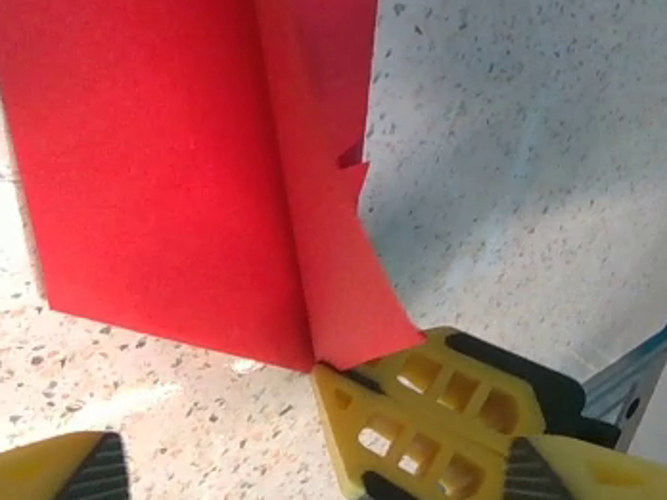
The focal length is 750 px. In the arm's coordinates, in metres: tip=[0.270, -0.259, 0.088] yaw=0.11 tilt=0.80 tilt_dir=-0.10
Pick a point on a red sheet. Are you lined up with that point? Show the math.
Red sheet: pixel (192, 209)
Going straight down, the gripper lands at: (21, 208)
Gap right in the image: about 0.035 m
Gap up in the image: about -0.018 m
Image right, in the arm's axes = (cos(yaw), sin(yaw)) = (cos(0.11), sin(0.11)) = (0.994, 0.110)
Image up, in the arm's axes = (-sin(yaw), cos(yaw)) = (-0.110, 0.994)
Move = gap right * image right + gap up * image up = 0.035 * (0.994, 0.110) + (-0.018) * (-0.110, 0.994) = (0.037, -0.014) m
Target = tip + move = (0.270, -0.259) + (0.037, -0.014) = (0.307, -0.273) m
Length of the move = sqrt(0.037^2 + (-0.014)^2) = 0.040 m
Lined up (within 0.02 m)? 0.040 >= 0.02, so no
